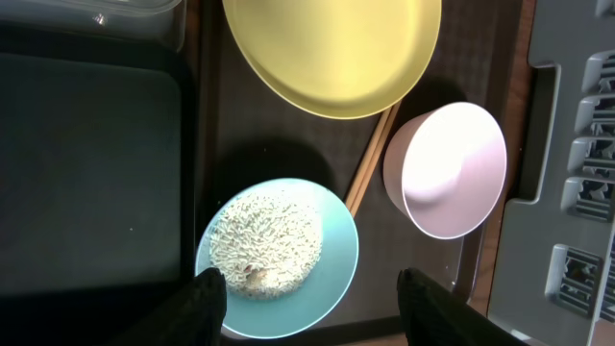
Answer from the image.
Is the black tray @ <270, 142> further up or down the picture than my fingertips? up
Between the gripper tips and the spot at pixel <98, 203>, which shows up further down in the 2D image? the gripper tips
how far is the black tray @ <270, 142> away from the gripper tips ~17.1 centimeters
